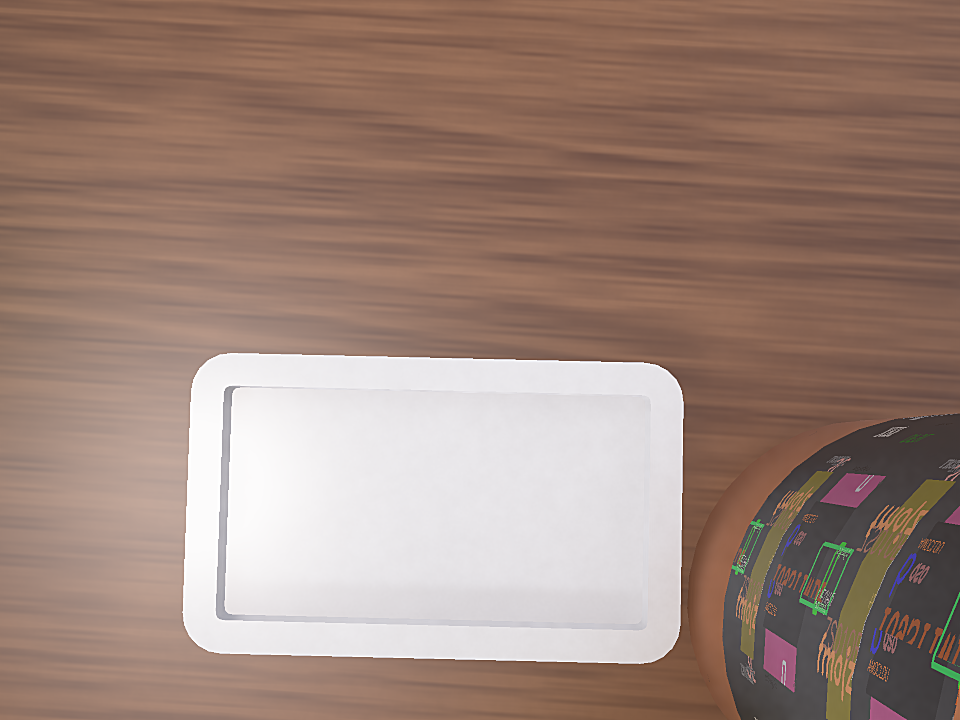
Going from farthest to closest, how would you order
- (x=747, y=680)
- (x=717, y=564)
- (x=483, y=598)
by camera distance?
1. (x=483, y=598)
2. (x=717, y=564)
3. (x=747, y=680)

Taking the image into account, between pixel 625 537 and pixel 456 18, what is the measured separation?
114mm

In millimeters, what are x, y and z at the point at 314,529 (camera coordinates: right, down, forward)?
(-34, 35, 266)

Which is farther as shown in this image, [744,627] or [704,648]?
[704,648]

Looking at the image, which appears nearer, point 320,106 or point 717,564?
point 717,564

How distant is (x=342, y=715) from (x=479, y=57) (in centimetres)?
14.0

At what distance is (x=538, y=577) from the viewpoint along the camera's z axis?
0.870ft

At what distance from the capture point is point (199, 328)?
0.27 meters

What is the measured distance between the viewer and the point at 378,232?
0.27m

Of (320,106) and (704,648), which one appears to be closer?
(704,648)

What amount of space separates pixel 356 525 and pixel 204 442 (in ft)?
0.12

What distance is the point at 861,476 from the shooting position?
18.7 cm

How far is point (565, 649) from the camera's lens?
0.838 feet

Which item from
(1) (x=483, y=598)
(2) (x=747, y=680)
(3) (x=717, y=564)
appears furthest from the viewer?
(1) (x=483, y=598)

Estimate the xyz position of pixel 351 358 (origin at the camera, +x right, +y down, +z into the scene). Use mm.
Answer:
(-26, 0, 259)

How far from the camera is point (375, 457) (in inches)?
10.51

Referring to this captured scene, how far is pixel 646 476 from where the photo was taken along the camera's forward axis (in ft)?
0.86

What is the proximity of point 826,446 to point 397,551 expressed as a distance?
0.293 feet

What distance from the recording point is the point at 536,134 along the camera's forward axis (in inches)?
10.80

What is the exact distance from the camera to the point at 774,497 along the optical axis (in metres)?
0.22

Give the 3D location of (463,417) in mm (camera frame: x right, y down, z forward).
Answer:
(-3, 12, 267)

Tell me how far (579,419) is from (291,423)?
2.33 inches

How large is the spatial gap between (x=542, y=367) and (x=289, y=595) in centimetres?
6.9
